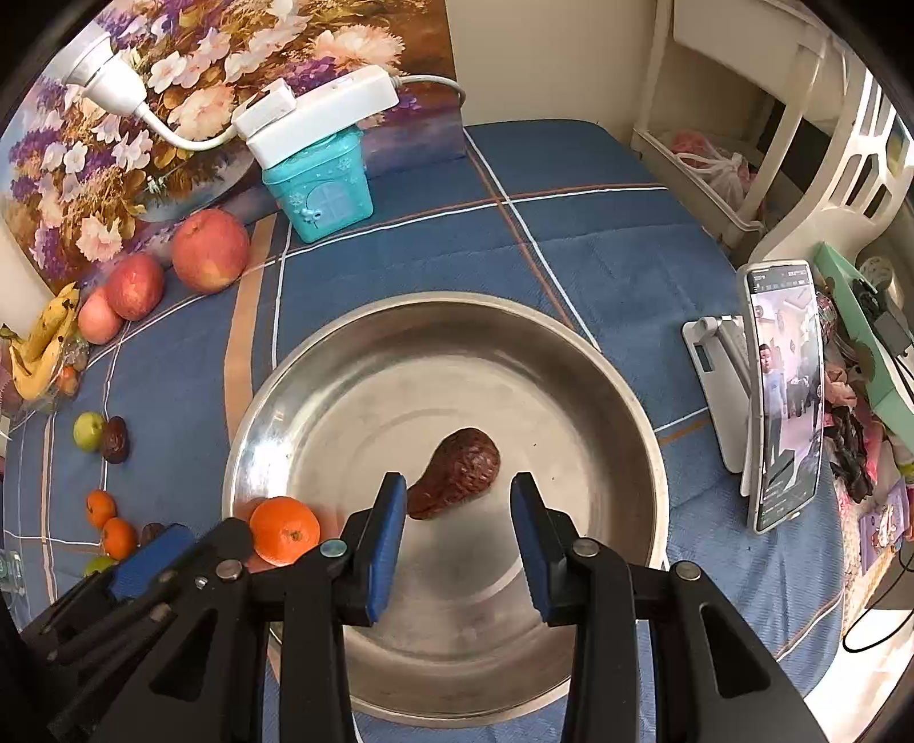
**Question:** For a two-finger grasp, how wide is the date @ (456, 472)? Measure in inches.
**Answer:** Around 1.1 inches across.

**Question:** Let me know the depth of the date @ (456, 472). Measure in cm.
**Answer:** Around 15.3 centimeters.

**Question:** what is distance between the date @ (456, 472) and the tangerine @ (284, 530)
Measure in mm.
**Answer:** 91 millimeters

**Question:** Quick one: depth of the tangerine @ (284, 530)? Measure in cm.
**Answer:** I'd say 14.9 centimeters.

